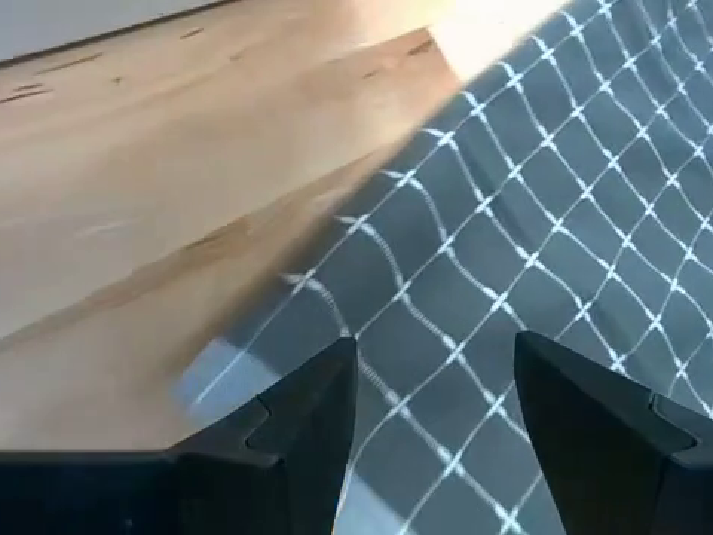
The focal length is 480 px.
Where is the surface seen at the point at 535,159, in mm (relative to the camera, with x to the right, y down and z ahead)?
(92, -55, 240)

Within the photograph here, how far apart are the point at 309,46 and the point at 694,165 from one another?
0.800ft

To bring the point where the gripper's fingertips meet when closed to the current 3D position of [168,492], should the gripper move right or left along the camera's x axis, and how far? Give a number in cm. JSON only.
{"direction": "left", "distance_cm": 3.3}

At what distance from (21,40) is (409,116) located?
0.145 metres

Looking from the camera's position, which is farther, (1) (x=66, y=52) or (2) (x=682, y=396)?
(2) (x=682, y=396)

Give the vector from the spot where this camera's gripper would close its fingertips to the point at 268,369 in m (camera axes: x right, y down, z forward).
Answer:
(-0.052, 0.017, 0.072)

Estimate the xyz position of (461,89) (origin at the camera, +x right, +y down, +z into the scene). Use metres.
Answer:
(0.052, -0.087, 0.233)

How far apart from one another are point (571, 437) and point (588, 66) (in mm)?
258

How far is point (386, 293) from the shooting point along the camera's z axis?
200mm

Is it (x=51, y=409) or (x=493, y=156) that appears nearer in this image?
(x=51, y=409)

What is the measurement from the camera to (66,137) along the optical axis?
173 millimetres

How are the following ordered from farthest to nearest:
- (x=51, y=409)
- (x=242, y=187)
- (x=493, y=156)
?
(x=493, y=156) > (x=242, y=187) > (x=51, y=409)

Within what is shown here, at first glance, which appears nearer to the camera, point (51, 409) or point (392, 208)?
point (51, 409)

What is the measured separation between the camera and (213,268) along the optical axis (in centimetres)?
18.1

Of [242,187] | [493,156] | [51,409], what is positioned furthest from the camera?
[493,156]

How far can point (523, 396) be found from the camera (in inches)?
3.82

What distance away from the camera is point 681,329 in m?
0.252

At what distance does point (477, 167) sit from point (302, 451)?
0.191 meters

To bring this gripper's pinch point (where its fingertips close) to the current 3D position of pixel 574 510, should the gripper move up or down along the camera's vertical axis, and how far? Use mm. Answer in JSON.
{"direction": "down", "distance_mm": 20}

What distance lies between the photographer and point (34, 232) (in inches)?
6.49

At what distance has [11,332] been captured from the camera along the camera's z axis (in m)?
0.158

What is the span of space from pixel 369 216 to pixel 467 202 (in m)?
0.050

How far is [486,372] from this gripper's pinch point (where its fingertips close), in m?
0.110

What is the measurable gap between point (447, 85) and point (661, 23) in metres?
0.183

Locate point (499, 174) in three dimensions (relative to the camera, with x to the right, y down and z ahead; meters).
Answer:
(0.070, -0.045, 0.231)

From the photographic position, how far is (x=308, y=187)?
0.198 m

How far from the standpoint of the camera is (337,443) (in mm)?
83
